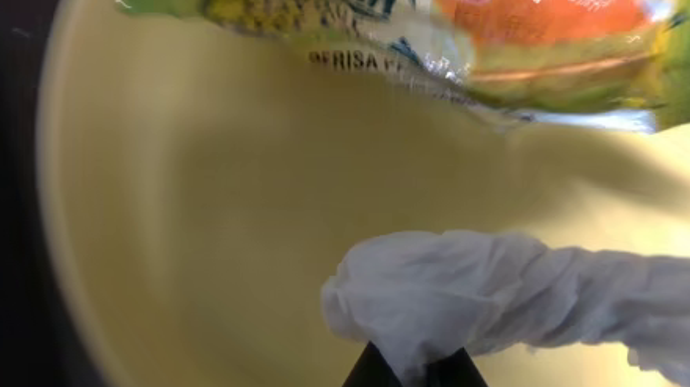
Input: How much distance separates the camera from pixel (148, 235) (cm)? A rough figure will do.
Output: 12 cm
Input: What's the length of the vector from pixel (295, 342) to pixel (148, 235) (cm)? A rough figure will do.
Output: 4 cm
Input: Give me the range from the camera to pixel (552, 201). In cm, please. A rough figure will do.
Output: 12 cm
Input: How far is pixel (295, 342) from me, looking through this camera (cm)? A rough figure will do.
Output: 12 cm
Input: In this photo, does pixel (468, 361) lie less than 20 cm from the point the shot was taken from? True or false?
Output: true
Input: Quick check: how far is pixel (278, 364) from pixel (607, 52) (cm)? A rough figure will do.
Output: 11 cm
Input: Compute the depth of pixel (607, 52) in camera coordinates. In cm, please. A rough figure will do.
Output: 11 cm
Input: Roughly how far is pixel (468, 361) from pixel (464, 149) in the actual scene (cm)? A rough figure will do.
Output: 6 cm
